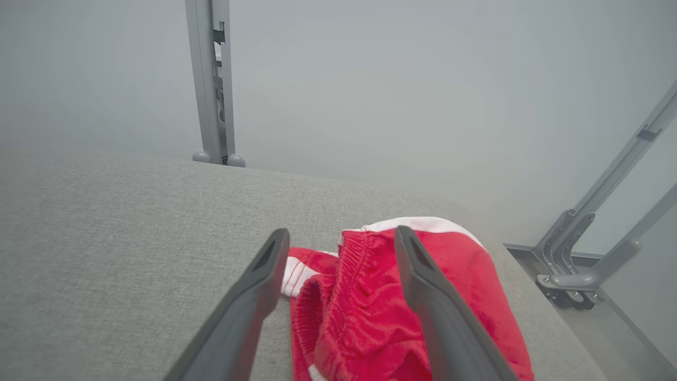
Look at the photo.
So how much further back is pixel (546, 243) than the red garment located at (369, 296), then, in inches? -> 24.8 inches
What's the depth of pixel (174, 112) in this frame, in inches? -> 21.4 inches
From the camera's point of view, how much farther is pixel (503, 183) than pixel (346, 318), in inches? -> 21.1 inches
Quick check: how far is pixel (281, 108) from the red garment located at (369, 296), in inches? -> 19.9 inches
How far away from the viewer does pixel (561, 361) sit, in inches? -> 7.6 inches
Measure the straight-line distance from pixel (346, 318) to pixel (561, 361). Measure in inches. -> 7.6 inches
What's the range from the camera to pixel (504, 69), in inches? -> 19.9 inches
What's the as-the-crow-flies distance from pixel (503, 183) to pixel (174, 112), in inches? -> 31.3 inches
